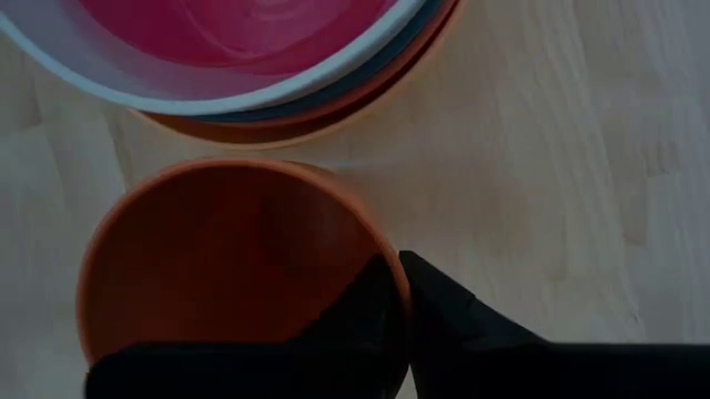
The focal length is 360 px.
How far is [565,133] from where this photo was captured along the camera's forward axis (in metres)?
0.171

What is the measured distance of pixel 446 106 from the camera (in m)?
0.181

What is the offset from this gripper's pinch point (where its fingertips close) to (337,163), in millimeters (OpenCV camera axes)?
(-21, -39, 84)

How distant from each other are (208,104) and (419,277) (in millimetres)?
67

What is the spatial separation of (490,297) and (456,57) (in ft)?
0.402

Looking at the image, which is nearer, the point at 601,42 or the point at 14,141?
the point at 601,42

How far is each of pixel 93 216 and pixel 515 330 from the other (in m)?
0.253

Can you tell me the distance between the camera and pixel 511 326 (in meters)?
0.061

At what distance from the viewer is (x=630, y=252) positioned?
170 mm

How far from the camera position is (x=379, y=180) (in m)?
0.189

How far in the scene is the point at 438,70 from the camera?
180 millimetres

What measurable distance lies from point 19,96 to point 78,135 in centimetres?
4.9

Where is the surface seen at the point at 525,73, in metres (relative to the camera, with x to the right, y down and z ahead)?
(0.081, -0.062, 0.173)

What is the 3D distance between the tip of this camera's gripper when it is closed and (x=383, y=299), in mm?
39

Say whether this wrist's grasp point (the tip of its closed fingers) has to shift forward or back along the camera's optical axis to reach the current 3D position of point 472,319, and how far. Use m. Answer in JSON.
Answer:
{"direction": "back", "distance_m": 0.047}

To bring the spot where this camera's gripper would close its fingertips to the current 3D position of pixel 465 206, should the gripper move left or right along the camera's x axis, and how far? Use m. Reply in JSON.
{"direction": "right", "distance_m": 0.044}

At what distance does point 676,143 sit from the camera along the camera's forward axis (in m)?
0.163

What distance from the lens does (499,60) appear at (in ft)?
0.572

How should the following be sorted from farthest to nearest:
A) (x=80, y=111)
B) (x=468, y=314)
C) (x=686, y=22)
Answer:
(x=80, y=111) > (x=686, y=22) > (x=468, y=314)

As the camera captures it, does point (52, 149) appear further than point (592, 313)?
Yes

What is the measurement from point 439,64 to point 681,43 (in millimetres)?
106

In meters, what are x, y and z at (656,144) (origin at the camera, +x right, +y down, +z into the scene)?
(0.138, -0.026, 0.165)

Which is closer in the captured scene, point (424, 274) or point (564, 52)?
point (424, 274)

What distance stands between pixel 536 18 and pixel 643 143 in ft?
0.254

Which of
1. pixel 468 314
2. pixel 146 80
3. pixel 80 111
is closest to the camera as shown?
pixel 468 314

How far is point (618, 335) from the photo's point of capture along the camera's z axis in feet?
0.569

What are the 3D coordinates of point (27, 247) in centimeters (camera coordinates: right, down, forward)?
(-21.8, 3.1, 23.4)
